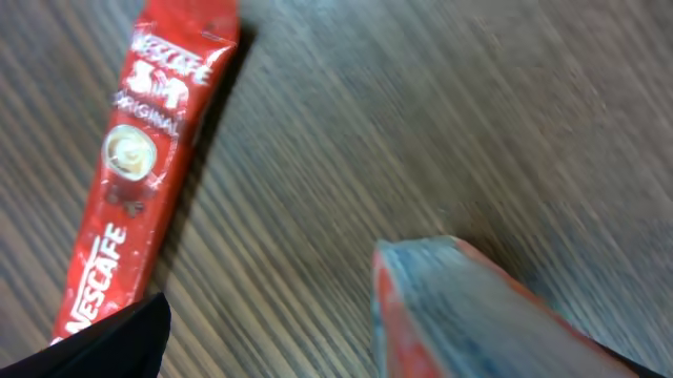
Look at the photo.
**In this wrist-cam shot, is the packet at pixel (185, 29) on the left or the right side of the fingers?**
Left.

**How far forward is the packet at pixel (185, 29), measured from the fingertips along where the gripper points, in meters?**
About 0.036 m.

**As viewed from the wrist camera, by how much is the packet at pixel (185, 29) above or below the gripper's line, in meters?**
0.072 m up.

